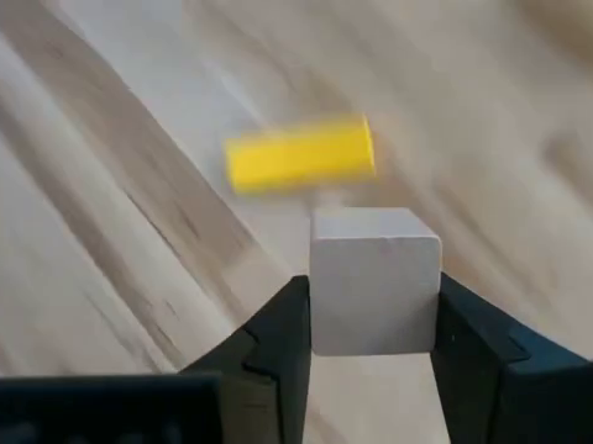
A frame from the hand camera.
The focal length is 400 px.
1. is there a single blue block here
No
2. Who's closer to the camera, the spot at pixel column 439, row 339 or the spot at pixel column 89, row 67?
spot at pixel column 439, row 339
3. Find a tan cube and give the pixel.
column 374, row 278
